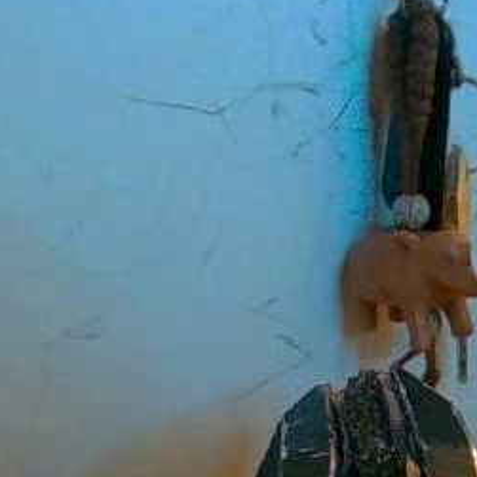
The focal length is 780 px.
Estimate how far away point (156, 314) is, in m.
0.123
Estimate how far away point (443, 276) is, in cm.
13.1
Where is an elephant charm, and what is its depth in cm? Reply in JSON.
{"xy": [417, 274], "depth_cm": 13.4}
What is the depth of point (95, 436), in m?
0.122
